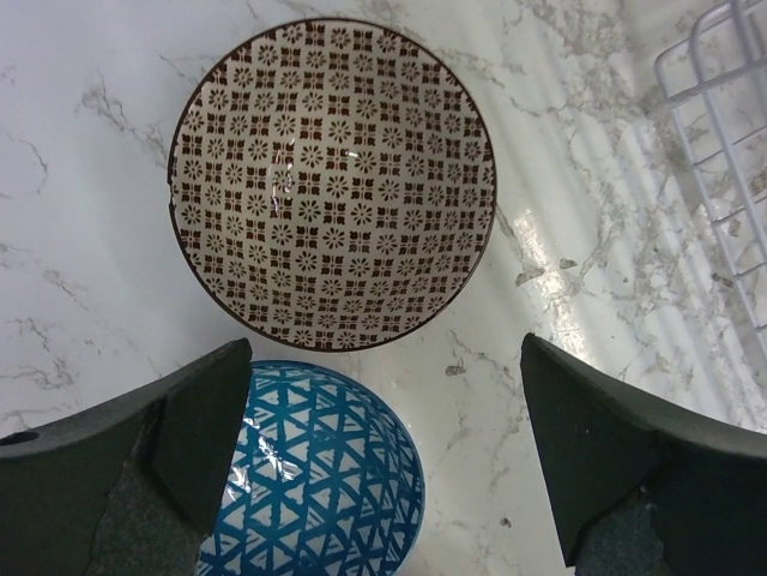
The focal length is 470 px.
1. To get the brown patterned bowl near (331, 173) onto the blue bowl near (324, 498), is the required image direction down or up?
down
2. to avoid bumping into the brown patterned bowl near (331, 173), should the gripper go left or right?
right
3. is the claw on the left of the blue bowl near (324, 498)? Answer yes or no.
no
